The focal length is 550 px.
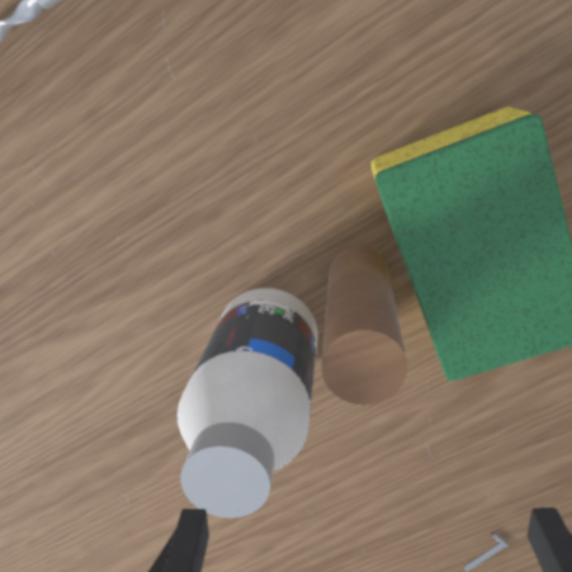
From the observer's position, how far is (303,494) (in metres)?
0.321

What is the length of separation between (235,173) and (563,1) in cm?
15.3

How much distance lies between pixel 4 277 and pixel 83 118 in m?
0.095

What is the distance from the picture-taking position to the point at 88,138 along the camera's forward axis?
0.837 ft

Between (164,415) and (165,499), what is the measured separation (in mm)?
60

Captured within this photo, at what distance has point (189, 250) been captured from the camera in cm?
27.1

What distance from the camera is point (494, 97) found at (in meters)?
0.230

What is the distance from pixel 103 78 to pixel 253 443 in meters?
0.171

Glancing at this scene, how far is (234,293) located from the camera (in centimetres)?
27.7

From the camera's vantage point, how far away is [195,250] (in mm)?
270

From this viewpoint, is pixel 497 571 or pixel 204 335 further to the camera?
pixel 497 571

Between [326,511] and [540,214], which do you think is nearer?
[540,214]

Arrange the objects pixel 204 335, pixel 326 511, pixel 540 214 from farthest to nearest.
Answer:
pixel 326 511 > pixel 204 335 > pixel 540 214

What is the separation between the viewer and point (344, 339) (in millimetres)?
181

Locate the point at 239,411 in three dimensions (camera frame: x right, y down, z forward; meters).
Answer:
(-0.016, 0.044, 0.193)

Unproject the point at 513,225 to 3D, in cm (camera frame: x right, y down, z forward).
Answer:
(8.9, -2.4, 21.0)

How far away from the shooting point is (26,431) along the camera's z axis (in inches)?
12.74
